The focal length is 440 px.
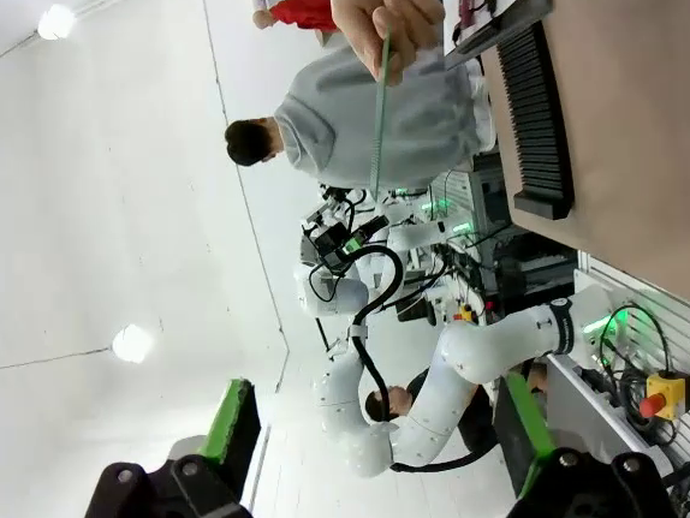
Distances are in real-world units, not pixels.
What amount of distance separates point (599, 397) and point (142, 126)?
496.5cm

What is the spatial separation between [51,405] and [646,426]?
216.97 inches

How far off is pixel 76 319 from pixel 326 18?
4.80 metres

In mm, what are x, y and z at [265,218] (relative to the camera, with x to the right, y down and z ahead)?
(-905, -461, 4810)

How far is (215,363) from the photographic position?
5.36 m

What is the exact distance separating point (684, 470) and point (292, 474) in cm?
330.4

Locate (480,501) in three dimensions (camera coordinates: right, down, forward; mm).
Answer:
(944, 1724, 2618)

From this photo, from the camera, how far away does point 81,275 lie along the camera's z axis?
4.87m

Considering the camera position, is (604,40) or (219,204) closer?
(604,40)

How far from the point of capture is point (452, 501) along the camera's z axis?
2.68 m

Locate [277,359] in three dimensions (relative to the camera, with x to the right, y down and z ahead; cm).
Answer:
(-86.3, 127.3, 531.2)

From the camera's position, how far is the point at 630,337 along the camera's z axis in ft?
2.56

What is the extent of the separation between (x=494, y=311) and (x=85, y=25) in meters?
5.32

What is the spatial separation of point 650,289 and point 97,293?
18.821ft

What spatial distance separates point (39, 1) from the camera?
3.41m

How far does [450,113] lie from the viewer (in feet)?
4.62

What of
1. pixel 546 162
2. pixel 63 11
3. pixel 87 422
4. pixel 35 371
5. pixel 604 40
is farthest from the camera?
pixel 87 422

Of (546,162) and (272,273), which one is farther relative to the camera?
(272,273)

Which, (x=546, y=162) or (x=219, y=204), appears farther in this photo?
(x=219, y=204)

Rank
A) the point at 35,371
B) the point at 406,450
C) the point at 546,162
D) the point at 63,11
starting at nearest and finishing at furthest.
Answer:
the point at 546,162, the point at 406,450, the point at 63,11, the point at 35,371

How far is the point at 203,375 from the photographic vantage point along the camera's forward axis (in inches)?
205.64

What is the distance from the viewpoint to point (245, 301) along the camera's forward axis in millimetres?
5123

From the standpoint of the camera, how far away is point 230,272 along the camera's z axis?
499.5 cm
